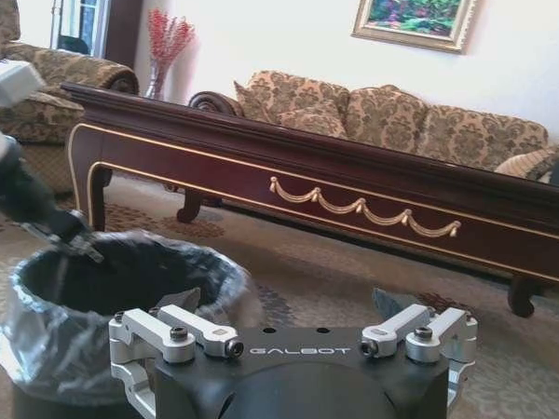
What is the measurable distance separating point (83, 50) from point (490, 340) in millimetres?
3330

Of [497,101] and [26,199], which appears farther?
[497,101]

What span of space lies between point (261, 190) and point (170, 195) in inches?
58.71

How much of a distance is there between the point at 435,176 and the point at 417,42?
7.479 ft

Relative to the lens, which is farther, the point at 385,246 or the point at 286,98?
the point at 286,98

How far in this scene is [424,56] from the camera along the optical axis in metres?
2.691

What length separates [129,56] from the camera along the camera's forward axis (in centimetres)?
305.4

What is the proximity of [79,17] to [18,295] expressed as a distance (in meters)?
3.359

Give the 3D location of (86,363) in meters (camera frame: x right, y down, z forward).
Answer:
(-0.142, 0.113, 0.261)

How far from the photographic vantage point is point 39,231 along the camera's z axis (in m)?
0.366

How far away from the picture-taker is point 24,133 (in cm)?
127.7

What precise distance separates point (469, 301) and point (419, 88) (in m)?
1.762

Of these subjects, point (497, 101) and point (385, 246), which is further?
point (497, 101)

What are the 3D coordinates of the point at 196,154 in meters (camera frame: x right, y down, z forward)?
(-0.217, -0.144, 0.946)

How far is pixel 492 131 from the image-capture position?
2370mm

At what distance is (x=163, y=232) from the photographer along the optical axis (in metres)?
1.536

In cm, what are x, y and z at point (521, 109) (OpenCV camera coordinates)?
(170.6, -70.8, 260.8)

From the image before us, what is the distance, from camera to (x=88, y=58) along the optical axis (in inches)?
67.00

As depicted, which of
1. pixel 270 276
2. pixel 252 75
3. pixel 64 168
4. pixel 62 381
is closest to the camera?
pixel 62 381

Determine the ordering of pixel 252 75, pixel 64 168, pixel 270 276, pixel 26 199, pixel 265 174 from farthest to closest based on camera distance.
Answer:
pixel 252 75
pixel 64 168
pixel 270 276
pixel 265 174
pixel 26 199

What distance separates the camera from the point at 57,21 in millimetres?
2828

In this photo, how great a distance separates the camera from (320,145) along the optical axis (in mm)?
854

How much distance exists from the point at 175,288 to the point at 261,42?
2.846 meters
